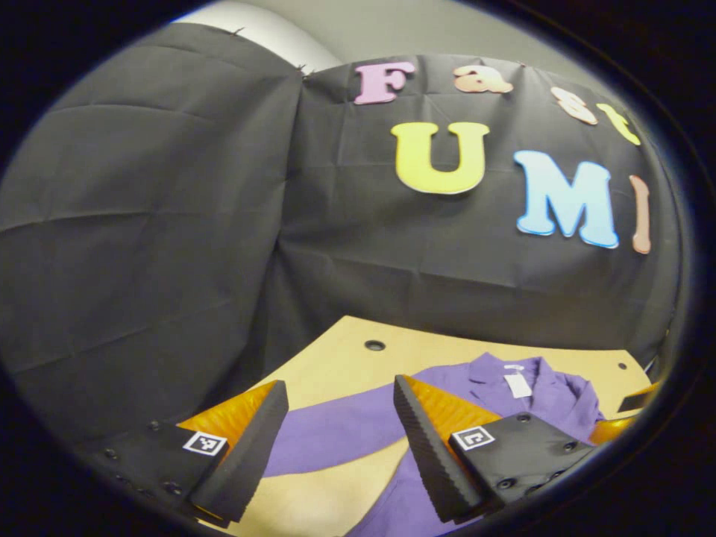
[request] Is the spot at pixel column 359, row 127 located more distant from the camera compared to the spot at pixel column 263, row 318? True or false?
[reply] false
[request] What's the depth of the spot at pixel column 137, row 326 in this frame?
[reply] 50.2 centimeters
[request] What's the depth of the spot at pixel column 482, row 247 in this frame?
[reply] 71.8 centimeters
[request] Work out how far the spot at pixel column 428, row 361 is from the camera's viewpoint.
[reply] 55.5 centimeters
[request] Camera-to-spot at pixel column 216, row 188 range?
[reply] 77.1 centimeters
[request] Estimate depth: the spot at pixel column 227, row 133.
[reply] 74.4 centimeters
